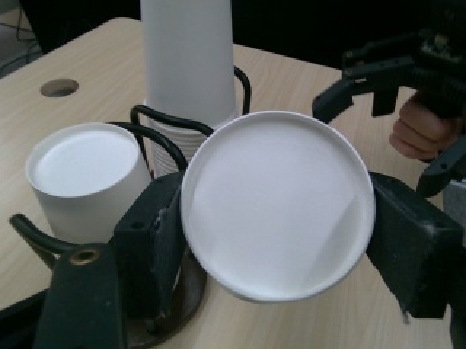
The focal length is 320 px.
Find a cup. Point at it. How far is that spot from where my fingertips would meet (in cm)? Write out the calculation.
Where the fingertips would meet: at (270, 195), depth ~ 11.4 cm
Cup: at (85, 166), depth ~ 15.6 cm
Forward = object depth - fingertip depth = 15.6 - 11.4 = 4.2 cm
Right of the fingertips ~ -8.8 cm
Down from the fingertips ~ -1.2 cm
Straight-line distance = sqrt(forward**2 + right**2 + down**2) = sqrt(4.2**2 + (-8.8)**2 + (-1.2)**2) = 9.8 cm
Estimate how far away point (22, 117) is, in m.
0.391
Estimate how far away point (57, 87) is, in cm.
44.1
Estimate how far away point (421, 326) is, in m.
0.256
